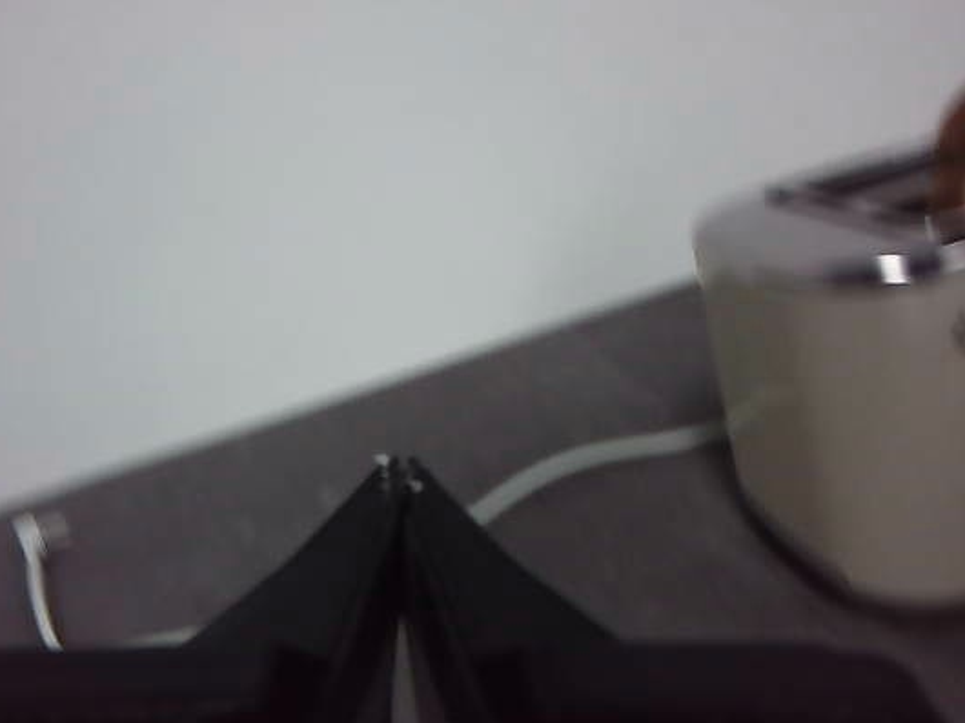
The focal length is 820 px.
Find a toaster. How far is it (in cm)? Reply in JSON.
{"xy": [832, 277], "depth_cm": 31.7}
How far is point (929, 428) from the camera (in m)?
0.321
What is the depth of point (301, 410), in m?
0.809
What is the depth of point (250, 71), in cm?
72.0
